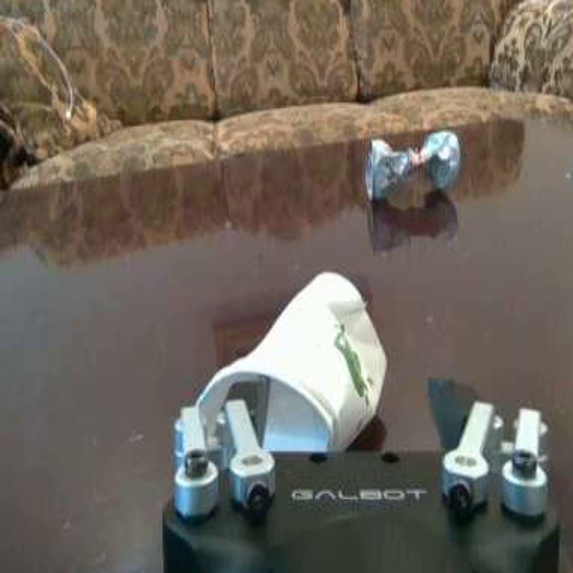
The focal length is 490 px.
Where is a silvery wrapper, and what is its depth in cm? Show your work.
Position in the image: (391, 167)
Endpoints: (365, 171), (459, 158)
Apparent size = √((459 − 365)² + (171 − 158)²) = 95 px
Physical size ≈ 11.1 cm
Distance from the camera = focal length × physical size ÷ apparent size = 490 × 11.1 ÷ 95 = 57.3 cm
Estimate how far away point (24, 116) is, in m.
1.255
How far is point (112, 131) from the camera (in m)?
1.539
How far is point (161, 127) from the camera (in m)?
1.506
